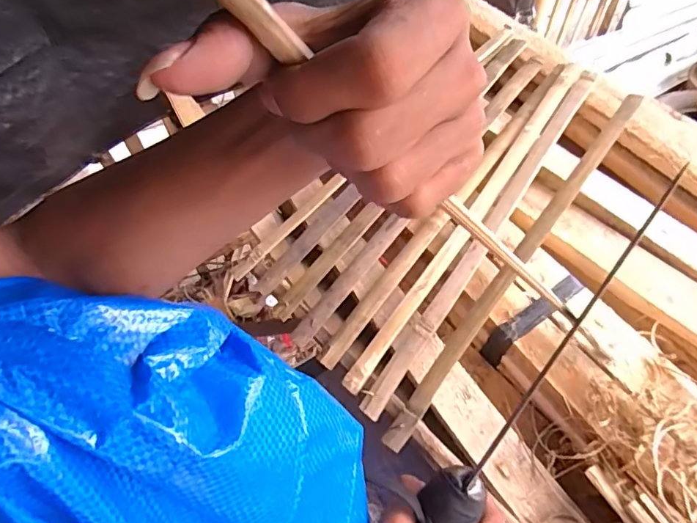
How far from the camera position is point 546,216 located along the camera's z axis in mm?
544

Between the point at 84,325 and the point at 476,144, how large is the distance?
19.7cm

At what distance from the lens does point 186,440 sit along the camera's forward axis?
228 millimetres

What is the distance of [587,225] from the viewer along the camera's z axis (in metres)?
0.57

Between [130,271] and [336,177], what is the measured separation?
403 millimetres

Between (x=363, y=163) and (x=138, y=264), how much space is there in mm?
169

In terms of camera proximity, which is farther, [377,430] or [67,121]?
[67,121]

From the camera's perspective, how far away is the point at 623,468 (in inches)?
17.42

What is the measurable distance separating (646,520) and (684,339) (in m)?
0.19

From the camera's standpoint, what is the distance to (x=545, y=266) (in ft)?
1.80

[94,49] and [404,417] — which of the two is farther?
[94,49]

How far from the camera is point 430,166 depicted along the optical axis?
0.524ft

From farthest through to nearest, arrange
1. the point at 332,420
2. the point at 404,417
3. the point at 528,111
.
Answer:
the point at 528,111 > the point at 404,417 > the point at 332,420

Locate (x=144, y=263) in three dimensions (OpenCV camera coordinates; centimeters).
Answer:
(-10.9, 0.1, 25.9)

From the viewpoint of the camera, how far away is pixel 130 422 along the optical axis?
8.52 inches

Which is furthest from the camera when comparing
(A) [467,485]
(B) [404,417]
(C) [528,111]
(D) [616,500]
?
(C) [528,111]

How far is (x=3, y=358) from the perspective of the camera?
20.2 centimetres

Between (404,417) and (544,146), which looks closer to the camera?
(404,417)

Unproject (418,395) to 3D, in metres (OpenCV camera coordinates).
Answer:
(0.070, 0.132, 0.506)

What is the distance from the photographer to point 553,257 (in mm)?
551

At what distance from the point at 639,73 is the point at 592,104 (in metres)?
1.37

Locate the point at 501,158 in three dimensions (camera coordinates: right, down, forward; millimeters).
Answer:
(188, -129, 600)

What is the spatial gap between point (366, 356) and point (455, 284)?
0.410 ft
